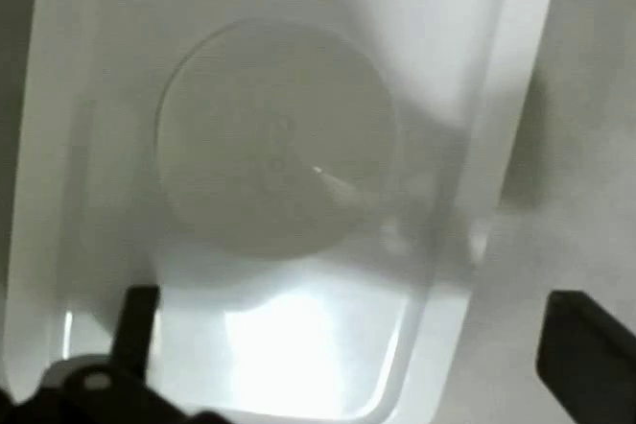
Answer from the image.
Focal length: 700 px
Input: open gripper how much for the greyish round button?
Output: 2.5 in.
